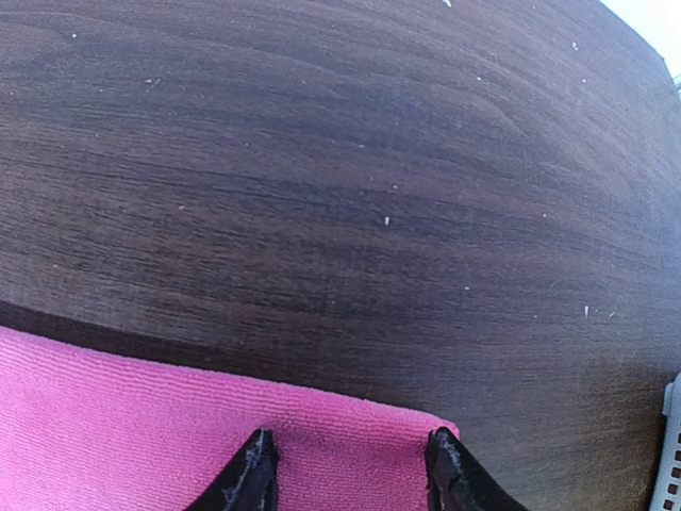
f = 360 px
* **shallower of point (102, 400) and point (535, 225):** point (102, 400)
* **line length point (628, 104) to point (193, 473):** 0.331 metres
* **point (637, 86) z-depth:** 0.216 metres
